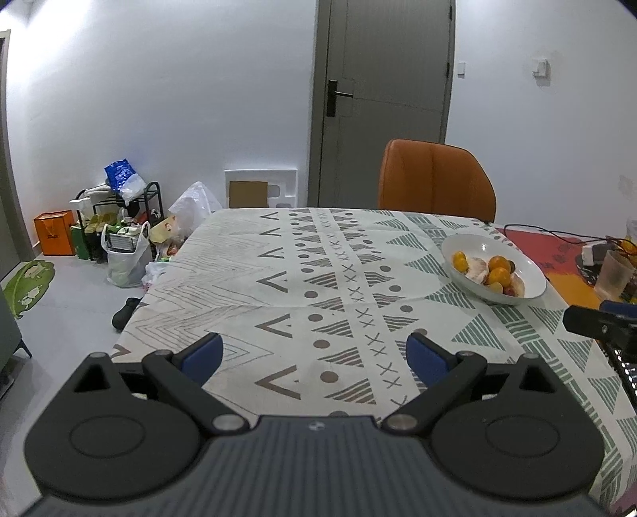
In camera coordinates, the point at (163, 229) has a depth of 1.67 metres.
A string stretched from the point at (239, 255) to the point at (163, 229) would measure 1.46 metres.
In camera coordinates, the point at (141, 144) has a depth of 1.58 metres.
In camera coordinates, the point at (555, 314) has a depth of 0.37 metres.
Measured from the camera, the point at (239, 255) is 0.48 metres away.
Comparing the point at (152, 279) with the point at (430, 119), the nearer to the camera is the point at (152, 279).
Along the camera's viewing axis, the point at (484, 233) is 0.62 metres out.
